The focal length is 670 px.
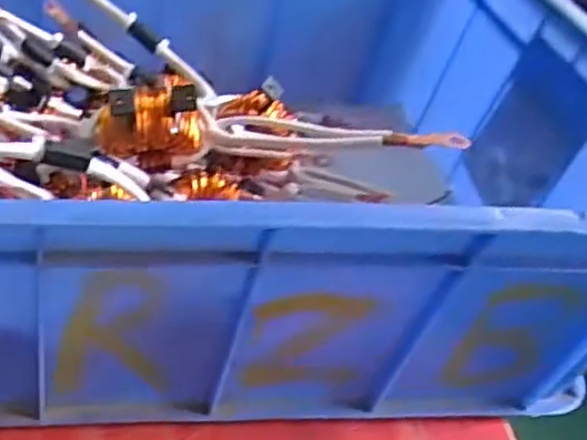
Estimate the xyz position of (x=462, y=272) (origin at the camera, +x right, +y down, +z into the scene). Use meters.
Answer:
(0.088, 0.031, 0.420)

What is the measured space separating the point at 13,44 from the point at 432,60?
42.3 centimetres

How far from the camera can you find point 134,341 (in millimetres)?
411

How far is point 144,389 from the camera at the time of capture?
437 millimetres

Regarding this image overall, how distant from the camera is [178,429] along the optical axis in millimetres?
459

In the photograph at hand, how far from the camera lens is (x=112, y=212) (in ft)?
1.131

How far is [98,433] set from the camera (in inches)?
17.17

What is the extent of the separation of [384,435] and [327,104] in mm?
404

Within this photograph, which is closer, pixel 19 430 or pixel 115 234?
pixel 115 234

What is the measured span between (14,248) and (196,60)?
1.422 ft

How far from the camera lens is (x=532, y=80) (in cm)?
64.8

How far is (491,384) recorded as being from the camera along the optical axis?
534 mm

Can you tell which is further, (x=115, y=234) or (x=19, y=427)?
(x=19, y=427)

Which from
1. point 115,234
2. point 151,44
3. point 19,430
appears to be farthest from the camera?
point 151,44

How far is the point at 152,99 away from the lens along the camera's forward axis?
49.9cm

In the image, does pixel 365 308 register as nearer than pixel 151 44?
Yes

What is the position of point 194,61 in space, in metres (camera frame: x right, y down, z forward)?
(-0.108, -0.164, 0.716)

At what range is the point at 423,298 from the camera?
1.443ft

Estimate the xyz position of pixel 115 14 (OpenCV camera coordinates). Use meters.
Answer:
(-0.163, -0.186, 0.608)

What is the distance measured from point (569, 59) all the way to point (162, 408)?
1.351ft

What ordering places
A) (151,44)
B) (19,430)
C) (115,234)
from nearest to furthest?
(115,234) → (19,430) → (151,44)

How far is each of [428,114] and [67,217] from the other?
0.524 meters

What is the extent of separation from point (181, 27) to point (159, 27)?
2.3 cm
